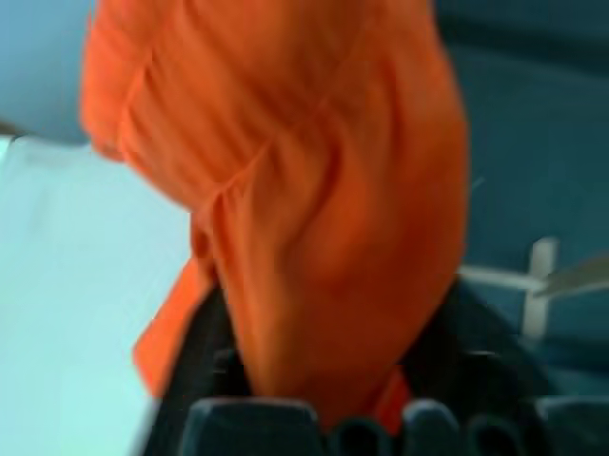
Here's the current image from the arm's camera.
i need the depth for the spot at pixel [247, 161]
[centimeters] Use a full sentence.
The spot at pixel [247, 161] lies at roughly 6.7 centimeters from the camera.

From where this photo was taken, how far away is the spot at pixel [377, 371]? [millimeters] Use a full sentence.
The distance from the camera to the spot at pixel [377, 371] is 62 millimeters.

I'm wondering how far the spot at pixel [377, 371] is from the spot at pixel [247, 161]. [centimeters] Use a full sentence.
The direct distance between the spot at pixel [247, 161] and the spot at pixel [377, 371] works out to 4.3 centimeters.

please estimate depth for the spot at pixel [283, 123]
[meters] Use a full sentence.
The spot at pixel [283, 123] appears at a camera distance of 0.065 meters.

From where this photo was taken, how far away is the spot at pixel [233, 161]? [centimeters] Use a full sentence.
Along the camera's viewing axis, the spot at pixel [233, 161] is 6.9 centimeters out.

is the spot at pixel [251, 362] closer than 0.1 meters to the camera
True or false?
true

